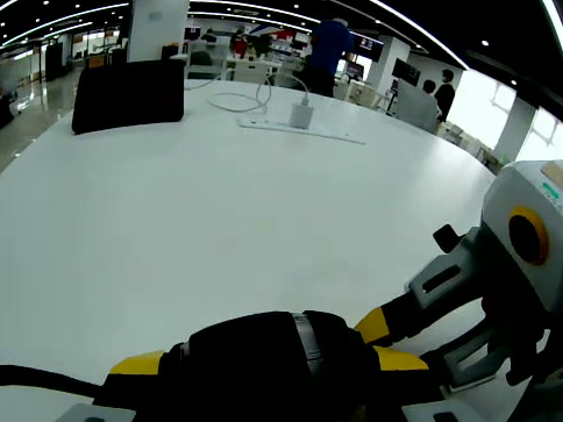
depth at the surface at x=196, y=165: 30 cm
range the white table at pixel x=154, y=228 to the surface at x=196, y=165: 12 cm
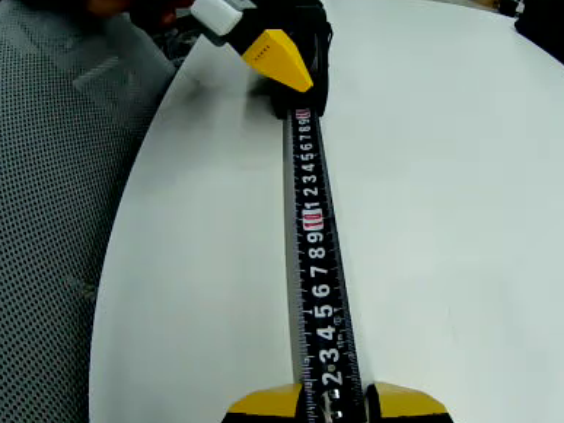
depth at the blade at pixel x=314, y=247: 15 cm
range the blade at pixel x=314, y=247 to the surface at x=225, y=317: 6 cm
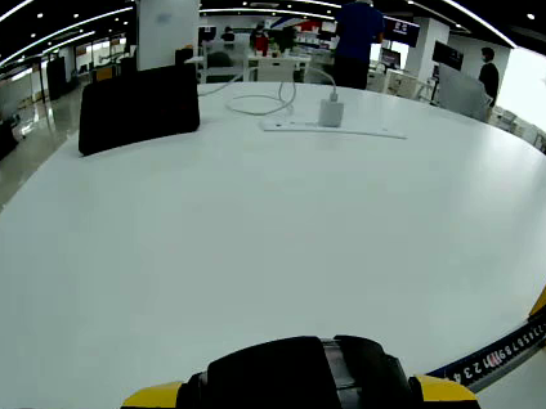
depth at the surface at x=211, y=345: 15 cm
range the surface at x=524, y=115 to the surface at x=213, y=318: 629 cm
